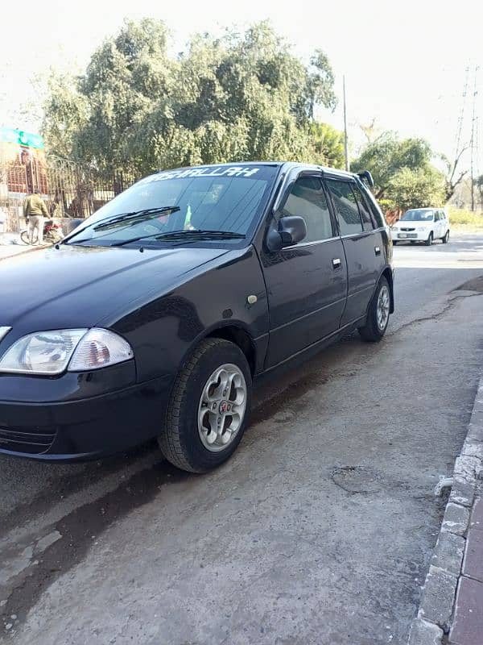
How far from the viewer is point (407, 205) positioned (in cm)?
3769

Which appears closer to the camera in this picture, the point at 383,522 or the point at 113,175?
the point at 383,522

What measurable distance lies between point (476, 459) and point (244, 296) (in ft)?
5.11

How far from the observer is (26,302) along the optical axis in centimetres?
260

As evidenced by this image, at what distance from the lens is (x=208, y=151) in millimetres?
20812

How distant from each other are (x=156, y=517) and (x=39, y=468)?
910 mm

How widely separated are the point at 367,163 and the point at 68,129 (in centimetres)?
2369

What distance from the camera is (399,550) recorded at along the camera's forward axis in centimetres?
233

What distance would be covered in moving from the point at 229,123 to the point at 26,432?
20321 millimetres

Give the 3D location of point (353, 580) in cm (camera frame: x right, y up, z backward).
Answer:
(45, -104, -215)

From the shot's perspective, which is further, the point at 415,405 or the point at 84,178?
the point at 84,178

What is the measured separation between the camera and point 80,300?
2572mm

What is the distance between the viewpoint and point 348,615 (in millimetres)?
1972

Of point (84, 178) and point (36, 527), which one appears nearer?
point (36, 527)

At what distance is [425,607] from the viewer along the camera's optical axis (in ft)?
6.18

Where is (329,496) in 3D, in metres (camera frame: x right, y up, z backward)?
(0.46, -0.91, -2.78)

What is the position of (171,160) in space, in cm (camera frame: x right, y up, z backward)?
(-275, 634, -2078)

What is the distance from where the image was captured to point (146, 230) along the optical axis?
12.1ft

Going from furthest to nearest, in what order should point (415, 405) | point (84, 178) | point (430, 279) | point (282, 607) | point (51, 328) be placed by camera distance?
point (84, 178)
point (430, 279)
point (415, 405)
point (51, 328)
point (282, 607)

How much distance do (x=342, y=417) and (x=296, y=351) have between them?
0.59 metres

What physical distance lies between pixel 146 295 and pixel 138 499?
1.08 m

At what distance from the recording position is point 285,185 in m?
3.80

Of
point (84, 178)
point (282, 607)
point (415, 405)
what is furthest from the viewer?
point (84, 178)
